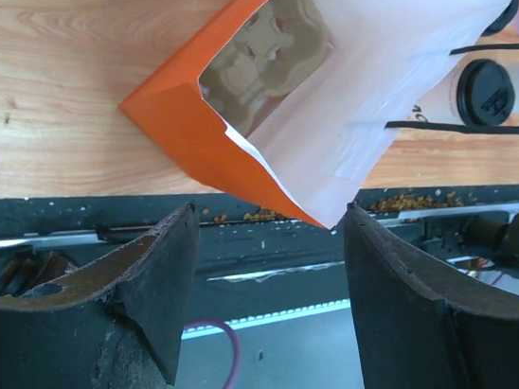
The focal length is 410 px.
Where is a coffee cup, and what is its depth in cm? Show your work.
Location: (472, 99)
Opposite edges: (463, 124), (466, 65)
Span in pixels = sqrt((466 - 463)^2 + (124 - 65)^2) = 59 px
Actual span ≈ 7.2 cm
Depth = focal length * actual span / span in pixels = 410 * 7.2 / 59 = 50.0 cm
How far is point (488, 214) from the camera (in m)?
0.68
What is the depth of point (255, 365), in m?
0.51
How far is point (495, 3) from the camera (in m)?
0.28
